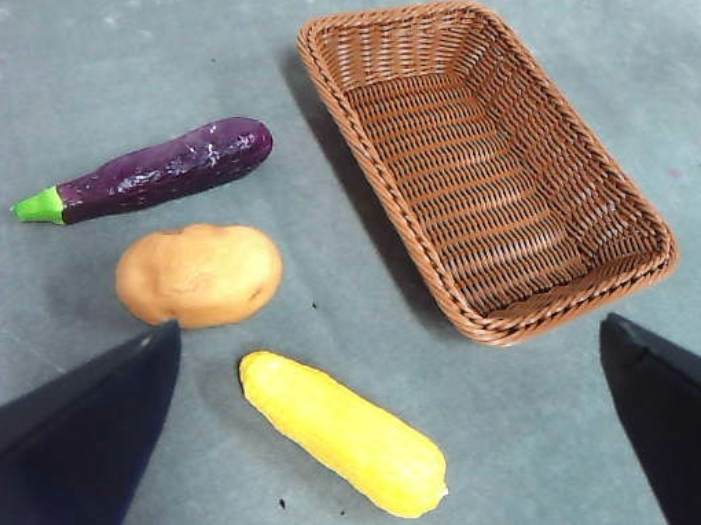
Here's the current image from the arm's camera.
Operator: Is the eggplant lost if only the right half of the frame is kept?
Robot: yes
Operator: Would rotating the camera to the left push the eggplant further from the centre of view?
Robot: no
